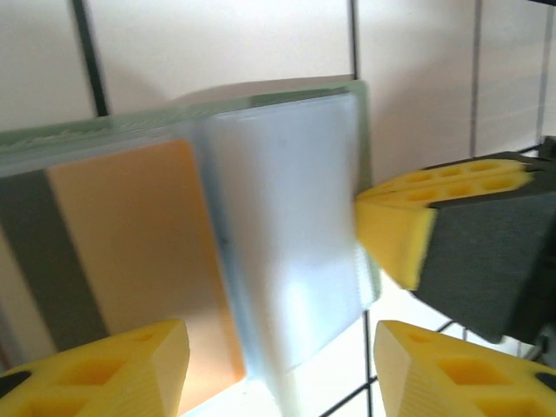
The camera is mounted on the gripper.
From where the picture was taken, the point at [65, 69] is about 8.6 cm away.
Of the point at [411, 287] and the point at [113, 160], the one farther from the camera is the point at [411, 287].
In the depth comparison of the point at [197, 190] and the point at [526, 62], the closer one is the point at [197, 190].
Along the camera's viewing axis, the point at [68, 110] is 8.8 cm out.
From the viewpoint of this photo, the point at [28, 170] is 8.2 cm away.
